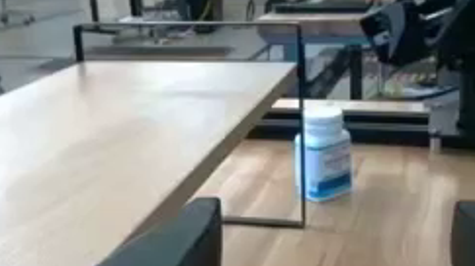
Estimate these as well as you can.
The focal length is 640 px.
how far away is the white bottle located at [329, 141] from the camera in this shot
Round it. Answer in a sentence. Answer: The distance from the camera to the white bottle located at [329, 141] is 60 centimeters.
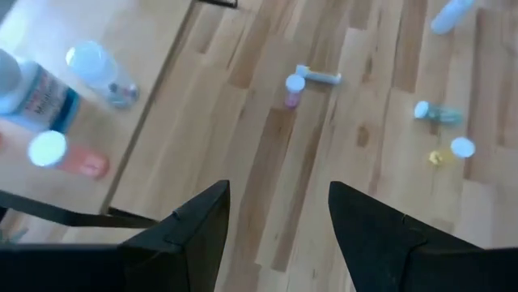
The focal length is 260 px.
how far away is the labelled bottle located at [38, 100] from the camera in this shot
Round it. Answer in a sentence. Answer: The distance from the camera to the labelled bottle located at [38, 100] is 21 centimeters.
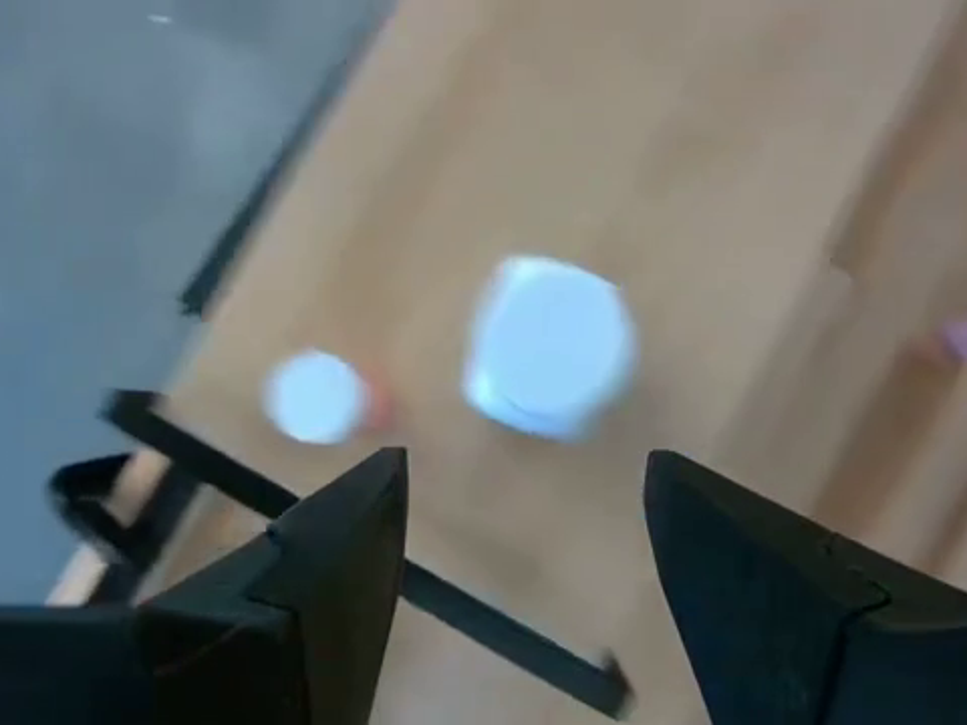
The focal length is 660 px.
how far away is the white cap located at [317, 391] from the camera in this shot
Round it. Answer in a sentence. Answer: The distance from the camera to the white cap located at [317, 391] is 19 centimeters.
